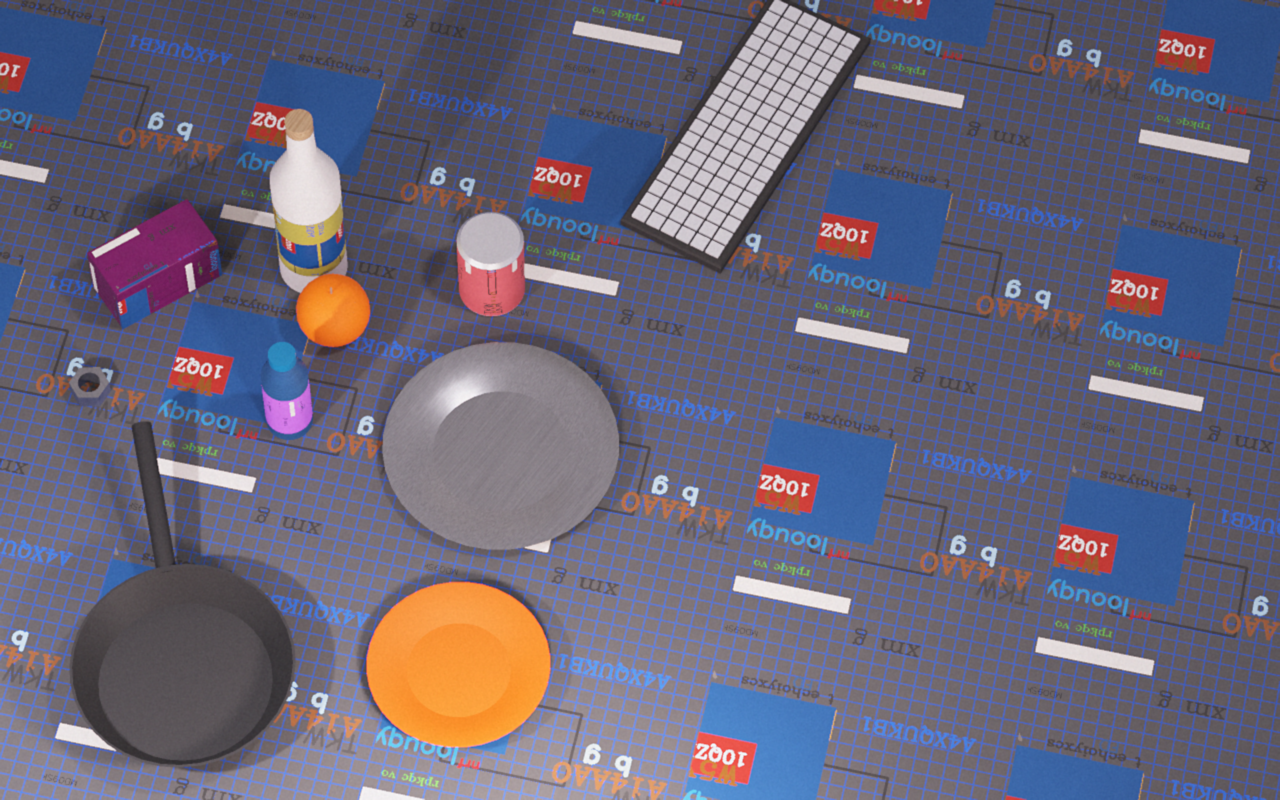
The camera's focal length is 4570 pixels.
the plate near (x=458, y=664), width
A) 0.19 m
B) 0.35 m
C) 0.11 m
A)
What is the distance between the camera and the keyboard?
A) 3.30 m
B) 1.33 m
C) 2.09 m
D) 5.22 m
D)
Between the keyboard near (x=745, y=133) and the bottle near (x=286, y=393), what's the distance?
A) 0.64 m
B) 0.45 m
A)
What's the camera depth reading for the plate near (x=458, y=664)?
A) 4.90 m
B) 7.77 m
C) 12.33 m
D) 3.09 m
A)
If I drew a straight line from the pan near (x=180, y=652) to the plate near (x=458, y=664), how long would it be?
A) 0.30 m
B) 0.61 m
C) 0.43 m
A)
